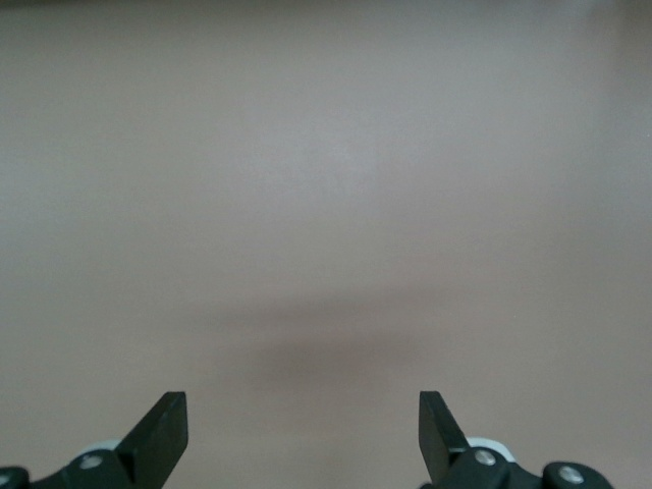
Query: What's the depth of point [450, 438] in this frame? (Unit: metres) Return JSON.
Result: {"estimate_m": 0.11}
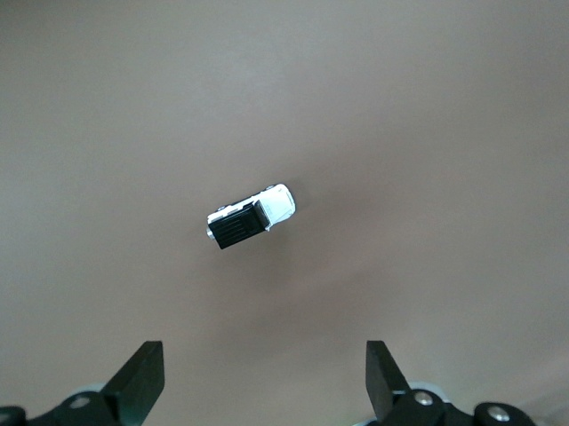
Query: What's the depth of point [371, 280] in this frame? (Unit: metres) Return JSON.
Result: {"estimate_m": 0.57}
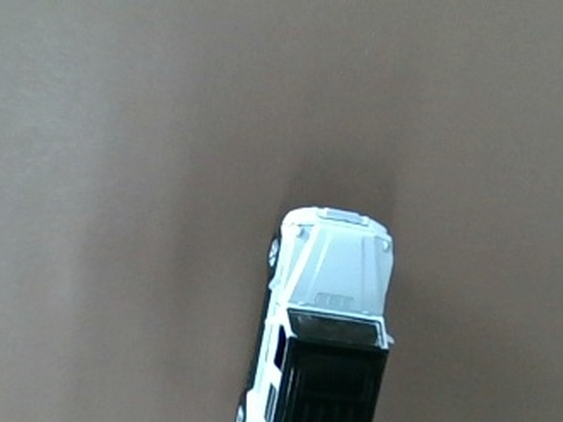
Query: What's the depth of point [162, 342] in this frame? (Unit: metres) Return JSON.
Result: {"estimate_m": 0.30}
